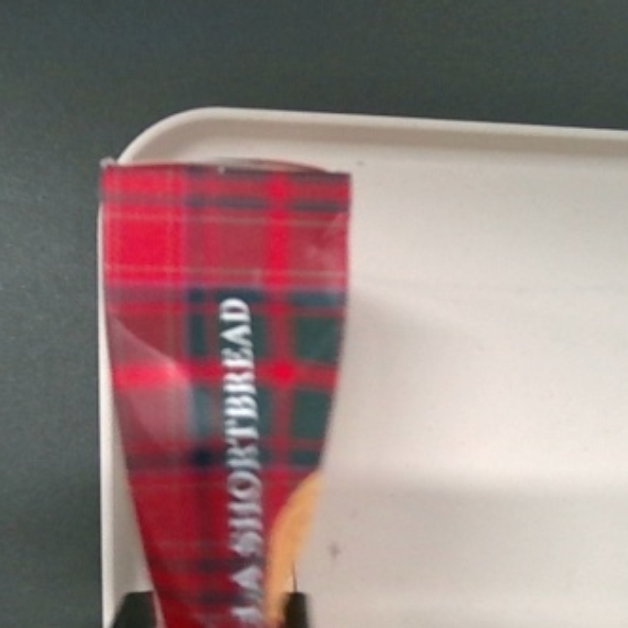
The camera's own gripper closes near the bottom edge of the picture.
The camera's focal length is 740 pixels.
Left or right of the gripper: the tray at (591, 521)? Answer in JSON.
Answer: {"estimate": "right"}
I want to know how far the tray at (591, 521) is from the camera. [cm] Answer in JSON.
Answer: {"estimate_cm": 23.3}
